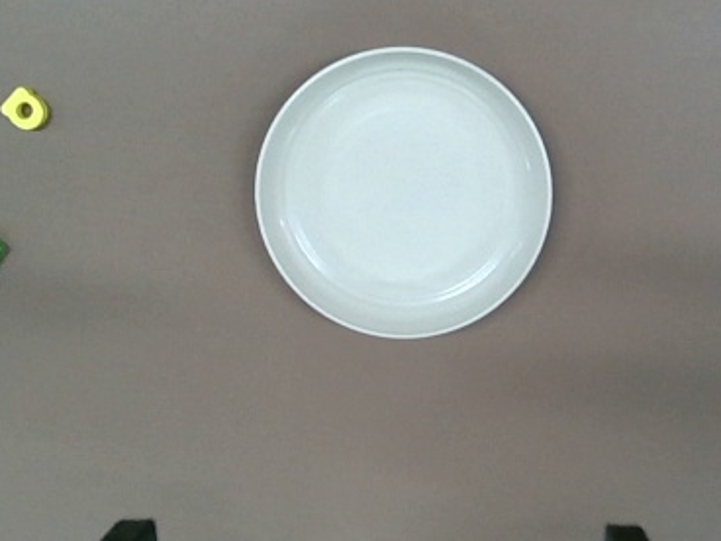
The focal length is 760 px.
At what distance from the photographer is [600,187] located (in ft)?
1.688

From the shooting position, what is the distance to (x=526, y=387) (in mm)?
564

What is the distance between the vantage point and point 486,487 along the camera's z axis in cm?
59.2

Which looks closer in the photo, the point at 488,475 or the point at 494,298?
the point at 494,298

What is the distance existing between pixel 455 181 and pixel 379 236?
2.60 inches

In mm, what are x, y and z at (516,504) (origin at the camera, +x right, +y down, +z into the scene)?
(125, 186, 594)

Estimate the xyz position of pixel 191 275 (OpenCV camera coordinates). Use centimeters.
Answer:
(-12.1, 0.4, 56.4)

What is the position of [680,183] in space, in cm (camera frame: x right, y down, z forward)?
(22.3, -6.1, 50.8)

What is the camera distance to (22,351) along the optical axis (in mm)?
595

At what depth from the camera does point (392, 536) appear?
61.3 cm

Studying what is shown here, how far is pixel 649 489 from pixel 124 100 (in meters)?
0.485

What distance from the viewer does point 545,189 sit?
1.632 feet

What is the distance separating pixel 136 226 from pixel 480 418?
290 mm

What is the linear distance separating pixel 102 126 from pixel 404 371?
0.274 meters

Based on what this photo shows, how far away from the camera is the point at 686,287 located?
1.735 feet

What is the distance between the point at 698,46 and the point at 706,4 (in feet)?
0.086

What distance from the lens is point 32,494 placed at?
24.89 inches

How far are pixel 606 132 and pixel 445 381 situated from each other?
21.6 cm

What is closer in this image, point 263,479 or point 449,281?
point 449,281

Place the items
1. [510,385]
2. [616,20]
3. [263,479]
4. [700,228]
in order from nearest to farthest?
[616,20] → [700,228] → [510,385] → [263,479]

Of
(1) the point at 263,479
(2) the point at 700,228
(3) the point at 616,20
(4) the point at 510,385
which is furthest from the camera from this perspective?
(1) the point at 263,479

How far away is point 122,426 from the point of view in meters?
0.606

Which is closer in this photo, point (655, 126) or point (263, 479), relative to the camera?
point (655, 126)
